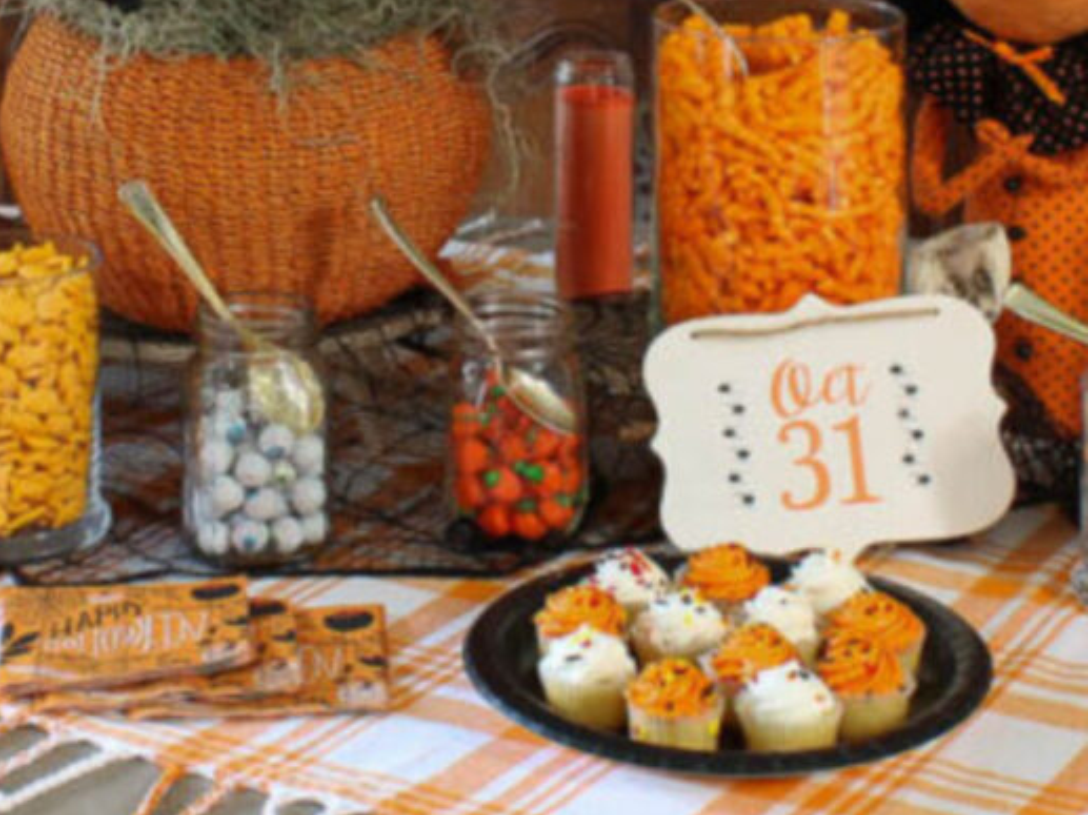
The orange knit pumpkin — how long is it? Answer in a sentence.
The maximum extent of the orange knit pumpkin is roughly 0.30 m.
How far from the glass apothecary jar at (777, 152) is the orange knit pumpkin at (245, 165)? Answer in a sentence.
The glass apothecary jar at (777, 152) lies at a distance from the orange knit pumpkin at (245, 165) of about 0.34 m.
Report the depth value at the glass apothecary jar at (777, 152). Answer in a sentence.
From the viewpoint of this photo, the glass apothecary jar at (777, 152) is 2.38 m away.
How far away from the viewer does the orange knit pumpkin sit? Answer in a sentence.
The orange knit pumpkin sits 2.46 m from the camera.
